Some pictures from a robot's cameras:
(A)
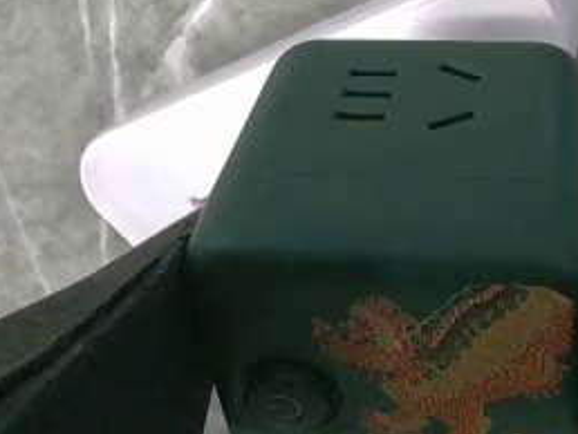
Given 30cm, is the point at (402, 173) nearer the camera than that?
yep
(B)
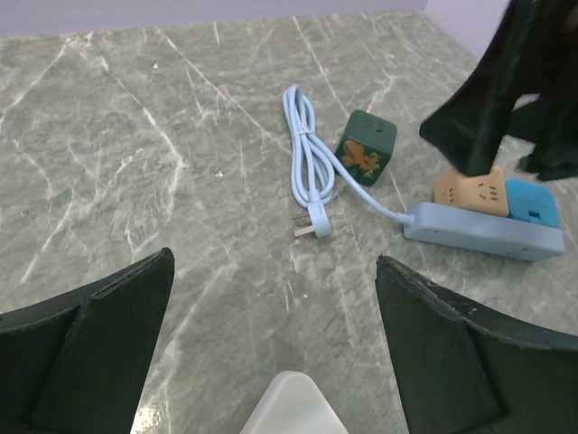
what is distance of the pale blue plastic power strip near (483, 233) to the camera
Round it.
around 36cm
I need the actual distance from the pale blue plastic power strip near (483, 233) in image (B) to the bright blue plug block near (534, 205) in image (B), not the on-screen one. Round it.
around 9cm
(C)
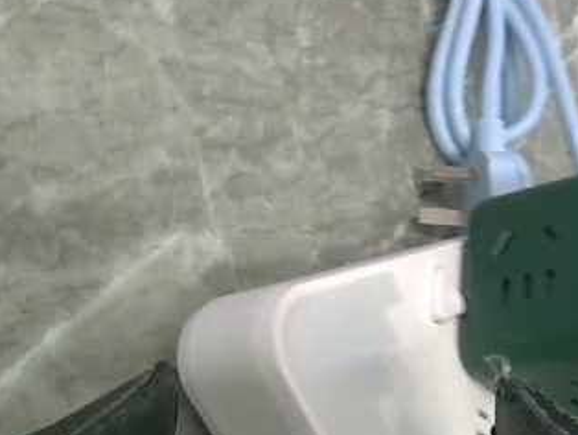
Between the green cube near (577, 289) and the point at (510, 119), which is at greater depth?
the point at (510, 119)
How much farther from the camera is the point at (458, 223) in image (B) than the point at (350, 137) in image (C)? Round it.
10cm
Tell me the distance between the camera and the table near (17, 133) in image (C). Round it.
around 18cm
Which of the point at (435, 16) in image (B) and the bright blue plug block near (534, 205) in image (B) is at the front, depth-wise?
the bright blue plug block near (534, 205) in image (B)
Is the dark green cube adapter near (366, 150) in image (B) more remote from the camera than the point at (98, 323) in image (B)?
yep
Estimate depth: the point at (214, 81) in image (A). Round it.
around 23cm
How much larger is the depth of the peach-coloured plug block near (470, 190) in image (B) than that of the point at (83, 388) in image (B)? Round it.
around 28cm
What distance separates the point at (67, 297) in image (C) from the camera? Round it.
around 18cm
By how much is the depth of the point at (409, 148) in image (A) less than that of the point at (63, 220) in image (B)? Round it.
18cm
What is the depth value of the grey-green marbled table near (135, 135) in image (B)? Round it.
around 38cm
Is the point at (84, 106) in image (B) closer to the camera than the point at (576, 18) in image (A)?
nope
